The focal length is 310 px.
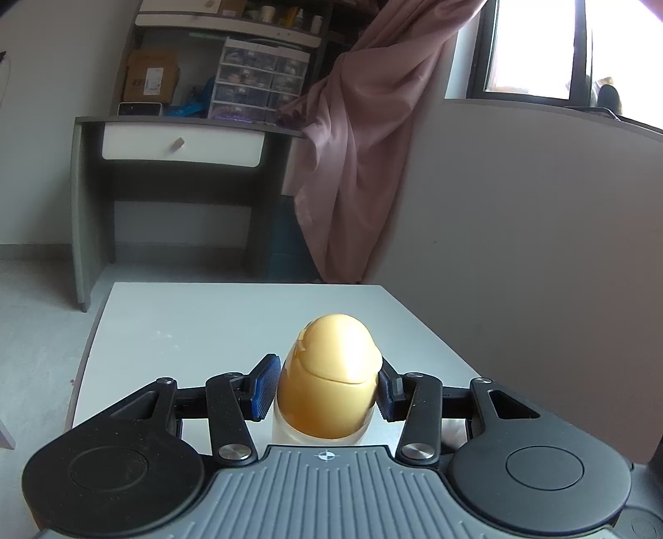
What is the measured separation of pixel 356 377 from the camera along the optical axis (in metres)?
0.11

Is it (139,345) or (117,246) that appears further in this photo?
(117,246)

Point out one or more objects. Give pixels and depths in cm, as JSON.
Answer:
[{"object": "bottle", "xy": [330, 386], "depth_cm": 10.6}]

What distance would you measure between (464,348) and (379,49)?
106.2 cm

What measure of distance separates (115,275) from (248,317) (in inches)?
51.14

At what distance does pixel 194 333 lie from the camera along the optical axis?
30.0 cm

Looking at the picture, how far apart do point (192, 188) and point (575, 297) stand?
5.237 feet

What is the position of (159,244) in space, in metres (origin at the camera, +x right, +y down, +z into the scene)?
(-0.902, -0.228, 1.456)

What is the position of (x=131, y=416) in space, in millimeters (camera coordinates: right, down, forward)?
(-54, 35, 67)

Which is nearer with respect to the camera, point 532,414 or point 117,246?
point 532,414

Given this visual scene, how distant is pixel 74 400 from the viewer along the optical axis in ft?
0.58

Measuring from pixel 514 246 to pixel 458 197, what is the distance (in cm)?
24.7

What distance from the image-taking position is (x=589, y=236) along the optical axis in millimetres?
497

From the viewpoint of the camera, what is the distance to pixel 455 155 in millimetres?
848

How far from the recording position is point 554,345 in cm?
57.9

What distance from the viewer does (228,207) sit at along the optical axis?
150.5cm

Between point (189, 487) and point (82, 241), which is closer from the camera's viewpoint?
point (189, 487)

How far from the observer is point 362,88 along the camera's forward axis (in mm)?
968
